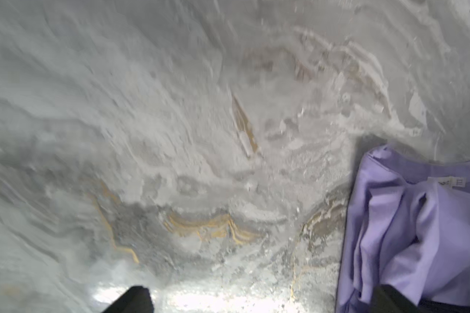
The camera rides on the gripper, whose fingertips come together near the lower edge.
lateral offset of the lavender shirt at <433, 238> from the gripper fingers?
Right 14.7 centimeters
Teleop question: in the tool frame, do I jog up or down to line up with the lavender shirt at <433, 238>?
Down
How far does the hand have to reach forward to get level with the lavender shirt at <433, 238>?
10.0 centimeters
